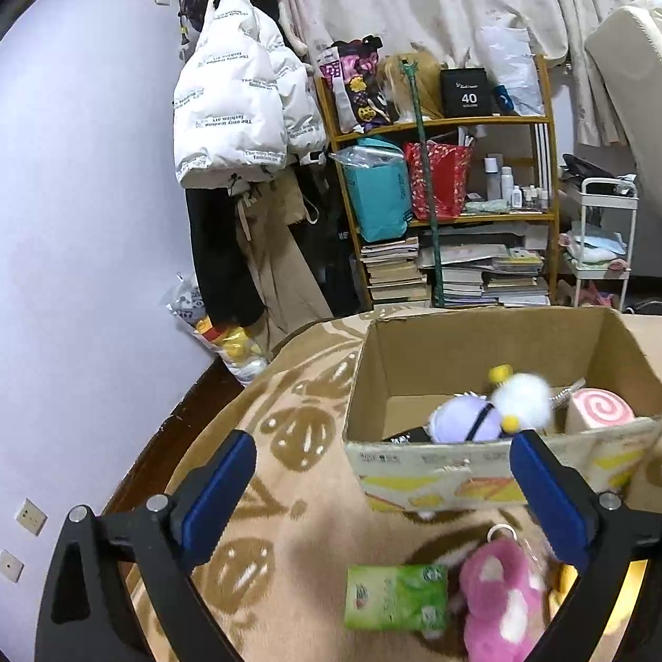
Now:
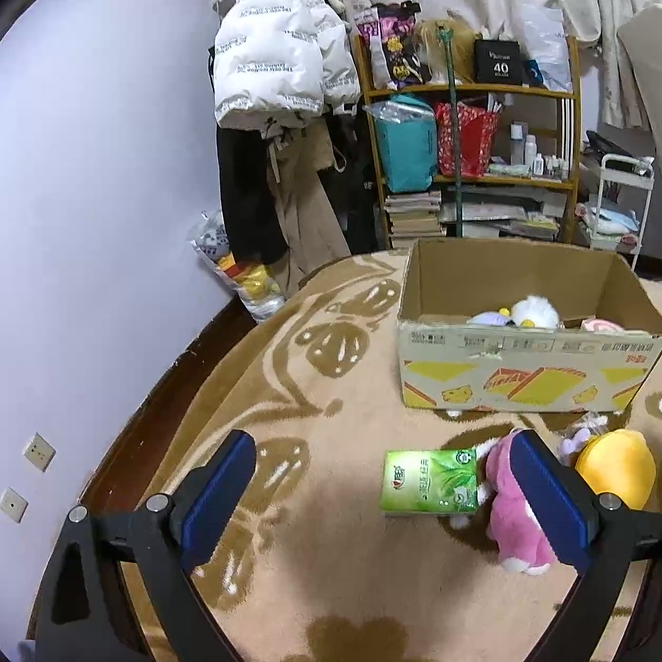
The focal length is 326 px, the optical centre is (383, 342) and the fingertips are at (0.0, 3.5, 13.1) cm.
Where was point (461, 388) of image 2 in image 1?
[429, 495]
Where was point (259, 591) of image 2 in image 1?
out of view
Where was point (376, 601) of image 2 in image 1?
out of view
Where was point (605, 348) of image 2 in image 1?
[597, 443]
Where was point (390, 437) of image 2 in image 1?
[356, 544]
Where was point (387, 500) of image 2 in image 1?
[350, 620]
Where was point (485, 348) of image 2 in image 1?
[448, 463]
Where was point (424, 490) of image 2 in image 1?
[388, 611]
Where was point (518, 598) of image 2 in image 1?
out of view
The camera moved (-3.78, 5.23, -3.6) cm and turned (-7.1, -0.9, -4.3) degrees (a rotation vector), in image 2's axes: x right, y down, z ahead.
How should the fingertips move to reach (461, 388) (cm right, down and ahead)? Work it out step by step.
Match in image 1: (429, 495)
Lens distortion: too large to triangulate
Depth ≈ 28.3 cm
Right of the camera ≈ 7.0 cm
Down from the camera ≈ 4.2 cm
From the fingertips = (right, down, depth) - fingertips = (7.0, 4.2, 28.3) - (0.0, 3.5, 13.1) = (7.0, 0.7, 15.2) cm
Between the fingers? no
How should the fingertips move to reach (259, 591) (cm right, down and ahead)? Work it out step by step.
Match in image 1: out of view, so can't triangulate
Depth ≈ 19.5 cm
Right of the camera ≈ -10.3 cm
Down from the camera ≈ 20.6 cm
From the fingertips = (right, down, depth) - fingertips = (-10.3, 20.6, 19.5) - (0.0, 3.5, 13.1) = (-10.3, 17.1, 6.4) cm
Between the fingers? no
